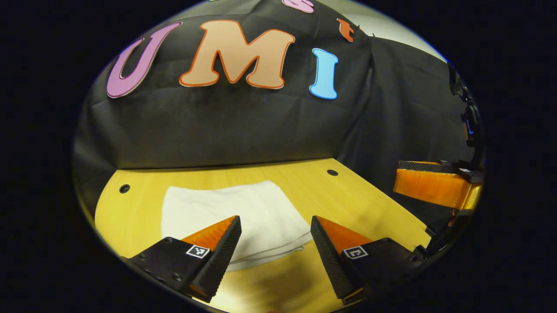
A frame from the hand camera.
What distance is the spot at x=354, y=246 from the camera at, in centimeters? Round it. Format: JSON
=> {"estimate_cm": 7}
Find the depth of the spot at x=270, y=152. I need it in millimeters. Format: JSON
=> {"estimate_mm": 524}
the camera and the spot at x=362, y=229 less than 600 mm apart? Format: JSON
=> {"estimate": true}
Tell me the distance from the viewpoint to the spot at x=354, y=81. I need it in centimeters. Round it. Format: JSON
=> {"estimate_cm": 51}
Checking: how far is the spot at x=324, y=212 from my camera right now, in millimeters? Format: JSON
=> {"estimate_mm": 347}
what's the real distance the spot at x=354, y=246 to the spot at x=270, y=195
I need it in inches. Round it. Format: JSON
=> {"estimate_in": 10}
